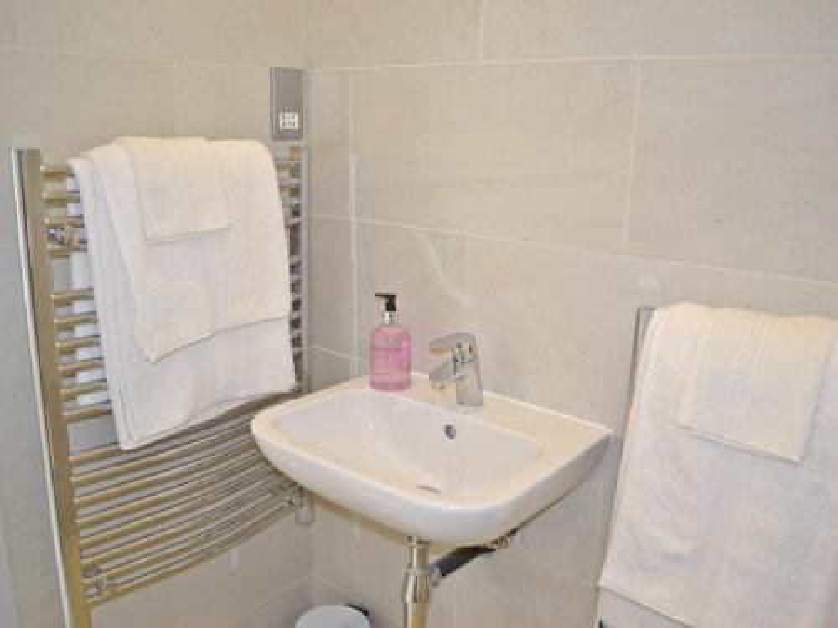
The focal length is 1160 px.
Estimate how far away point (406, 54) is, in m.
2.24
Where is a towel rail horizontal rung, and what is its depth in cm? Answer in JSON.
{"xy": [67, 169], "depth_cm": 199.8}
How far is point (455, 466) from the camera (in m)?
2.16
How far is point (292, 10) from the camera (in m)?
2.38
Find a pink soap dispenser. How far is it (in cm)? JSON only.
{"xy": [389, 350], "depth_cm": 226.5}
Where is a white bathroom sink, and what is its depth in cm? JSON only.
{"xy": [431, 456], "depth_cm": 219.3}
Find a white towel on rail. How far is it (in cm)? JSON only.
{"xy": [181, 369], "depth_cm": 214.6}
